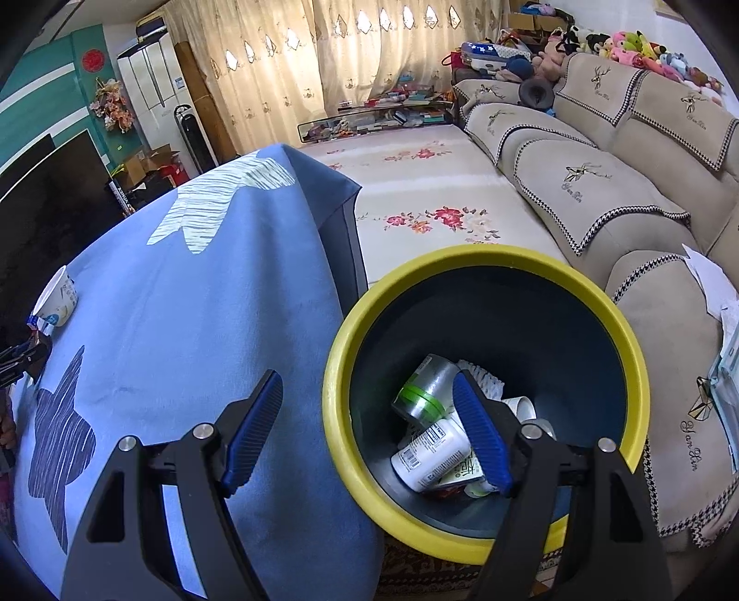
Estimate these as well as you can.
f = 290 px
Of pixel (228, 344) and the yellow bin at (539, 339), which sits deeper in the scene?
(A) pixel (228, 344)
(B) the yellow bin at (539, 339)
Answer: B
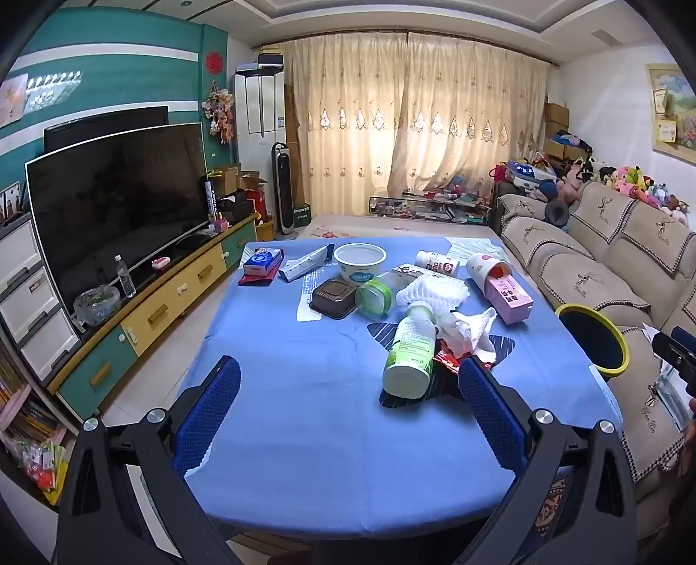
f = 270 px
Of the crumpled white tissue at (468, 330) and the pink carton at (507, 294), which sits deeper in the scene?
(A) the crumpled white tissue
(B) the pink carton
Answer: B
